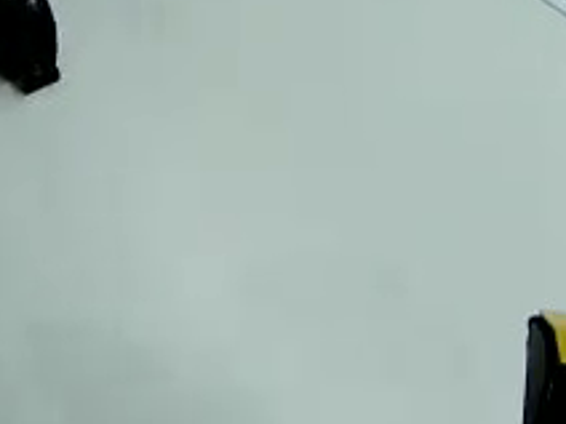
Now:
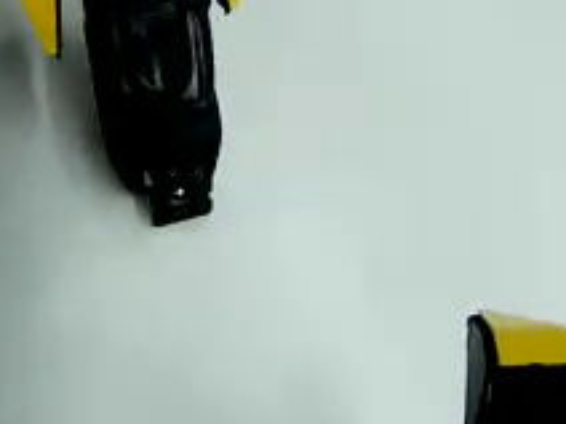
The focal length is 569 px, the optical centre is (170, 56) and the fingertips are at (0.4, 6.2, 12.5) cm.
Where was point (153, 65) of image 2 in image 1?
out of view
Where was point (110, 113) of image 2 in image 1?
out of view
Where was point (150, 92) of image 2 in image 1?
[7, 1]
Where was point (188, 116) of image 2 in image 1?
[32, 15]
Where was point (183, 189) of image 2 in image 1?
[38, 64]
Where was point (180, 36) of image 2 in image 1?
out of view
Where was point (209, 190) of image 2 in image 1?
[55, 62]
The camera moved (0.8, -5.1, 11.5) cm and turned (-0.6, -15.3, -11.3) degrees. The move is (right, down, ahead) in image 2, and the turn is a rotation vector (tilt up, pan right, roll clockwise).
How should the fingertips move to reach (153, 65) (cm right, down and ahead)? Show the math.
Same point in image 1: out of view, so can't triangulate
Depth by eye: about 18.6 cm
Right of the camera = (x - centre x) * depth / focal length = (153 - 170) * 18.6 / 569 = -0.6 cm
Down from the camera = (y - centre y) * depth / focal length = (65 - 56) * 18.6 / 569 = 0.3 cm
Offset = (right, down, depth) - fingertips = (-0.6, 0.3, 18.6) - (0.4, 6.2, 12.5) = (-1.0, -5.9, 6.1) cm
Between the fingers? no
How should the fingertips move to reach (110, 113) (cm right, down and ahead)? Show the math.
Same point in image 1: out of view, so can't triangulate
Depth by eye: about 20.1 cm
Right of the camera = (x - centre x) * depth / focal length = (110 - 170) * 20.1 / 569 = -2.1 cm
Down from the camera = (y - centre y) * depth / focal length = (113 - 56) * 20.1 / 569 = 2.0 cm
Offset = (right, down, depth) - fingertips = (-2.1, 2.0, 20.1) - (0.4, 6.2, 12.5) = (-2.5, -4.2, 7.6) cm
Between the fingers? no
